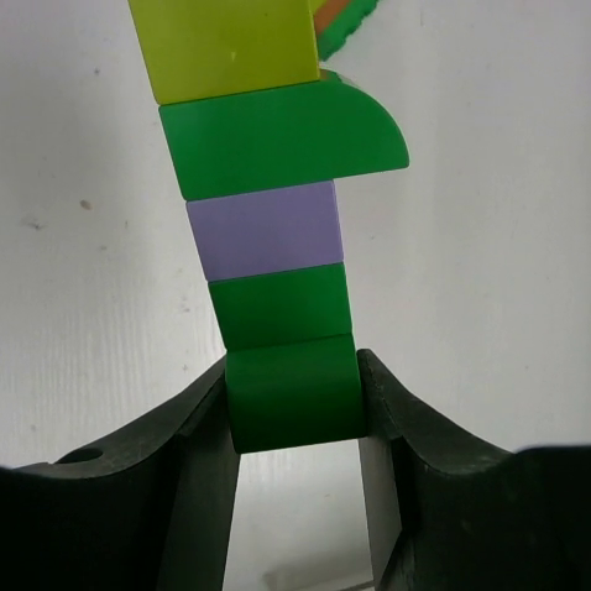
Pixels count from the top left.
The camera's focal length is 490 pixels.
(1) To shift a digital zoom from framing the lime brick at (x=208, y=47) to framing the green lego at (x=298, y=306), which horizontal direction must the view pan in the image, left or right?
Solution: right
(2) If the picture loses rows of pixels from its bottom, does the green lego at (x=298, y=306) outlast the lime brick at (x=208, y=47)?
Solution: no
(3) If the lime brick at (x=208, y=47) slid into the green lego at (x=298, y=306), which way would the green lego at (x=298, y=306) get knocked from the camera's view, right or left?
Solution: right
